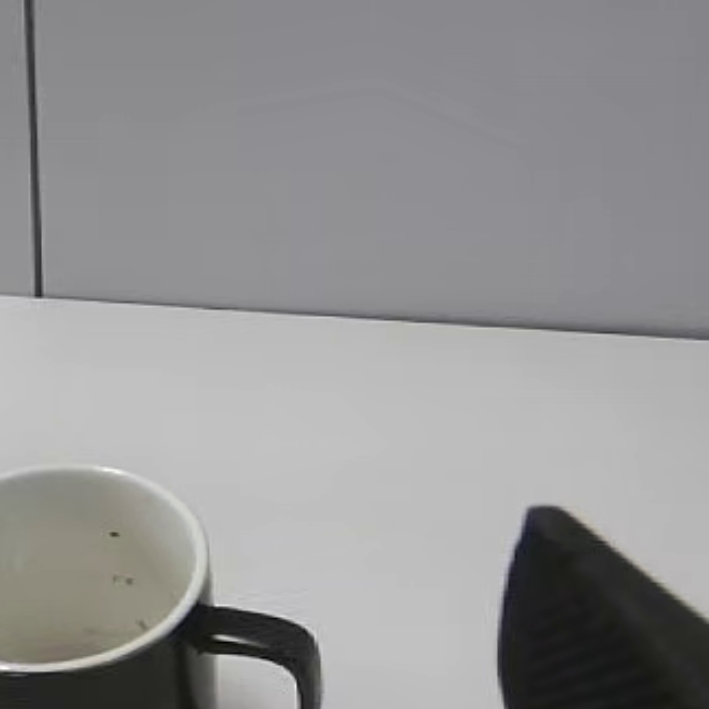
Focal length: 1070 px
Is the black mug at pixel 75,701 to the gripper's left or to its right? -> Left.
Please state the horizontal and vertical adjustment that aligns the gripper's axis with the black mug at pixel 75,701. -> 3.5 cm left, 9.8 cm down.
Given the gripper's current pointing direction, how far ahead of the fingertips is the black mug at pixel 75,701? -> ~9.5 cm.
